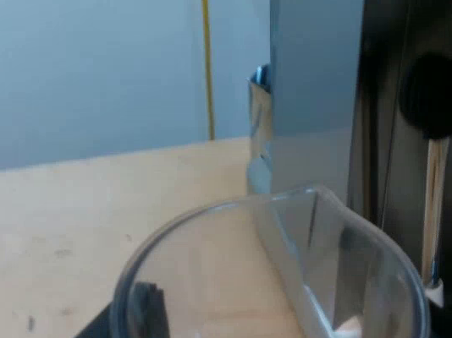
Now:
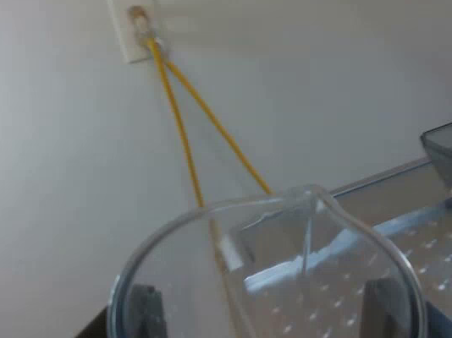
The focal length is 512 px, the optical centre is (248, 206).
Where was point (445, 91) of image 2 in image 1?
out of view
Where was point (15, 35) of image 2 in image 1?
out of view
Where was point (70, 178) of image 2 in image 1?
out of view
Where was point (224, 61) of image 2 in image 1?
out of view
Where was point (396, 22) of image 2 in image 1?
out of view
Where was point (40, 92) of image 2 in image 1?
out of view
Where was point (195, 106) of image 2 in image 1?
out of view
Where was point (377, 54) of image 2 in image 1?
out of view
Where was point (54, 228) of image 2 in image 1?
out of view
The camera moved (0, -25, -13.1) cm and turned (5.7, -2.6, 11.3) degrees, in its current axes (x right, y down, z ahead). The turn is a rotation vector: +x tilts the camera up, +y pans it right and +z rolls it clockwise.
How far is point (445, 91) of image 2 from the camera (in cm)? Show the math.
In image 1: out of view, so can't triangulate
Depth ≈ 111.4 cm
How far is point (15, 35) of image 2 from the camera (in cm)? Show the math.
In image 1: out of view, so can't triangulate
Depth ≈ 82.8 cm
